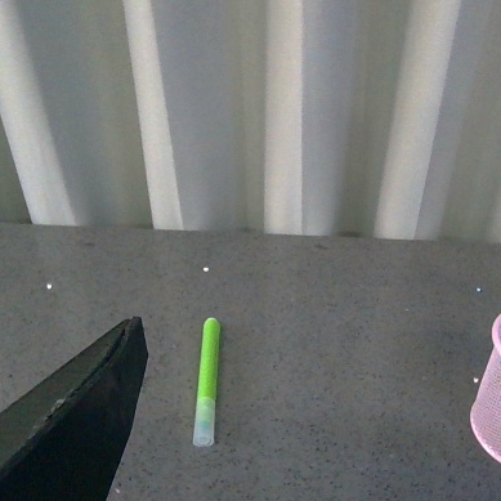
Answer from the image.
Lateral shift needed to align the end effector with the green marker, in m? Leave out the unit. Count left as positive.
0.090
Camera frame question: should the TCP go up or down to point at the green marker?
down
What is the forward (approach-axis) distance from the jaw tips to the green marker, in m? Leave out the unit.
0.251
